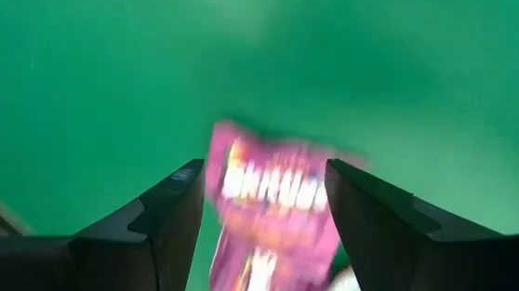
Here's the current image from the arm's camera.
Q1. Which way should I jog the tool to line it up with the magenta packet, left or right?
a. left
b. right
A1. b.

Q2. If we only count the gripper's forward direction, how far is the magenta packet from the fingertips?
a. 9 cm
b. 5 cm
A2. b.

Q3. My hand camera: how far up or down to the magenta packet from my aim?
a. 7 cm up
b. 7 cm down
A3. b.

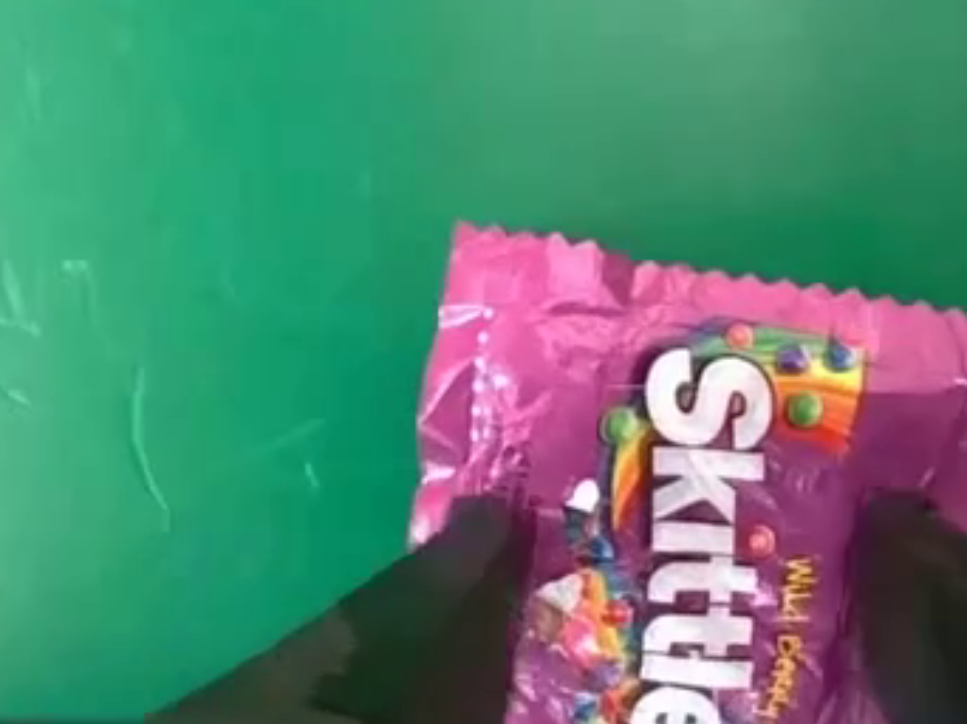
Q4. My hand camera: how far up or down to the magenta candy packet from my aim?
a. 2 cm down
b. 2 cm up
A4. b.

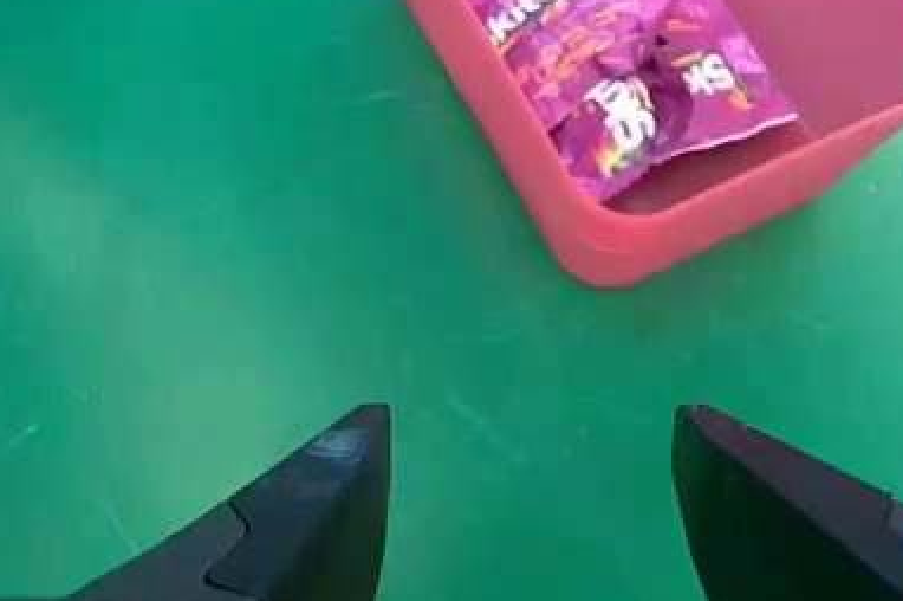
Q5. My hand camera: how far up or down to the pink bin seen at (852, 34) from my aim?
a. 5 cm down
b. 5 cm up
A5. b.

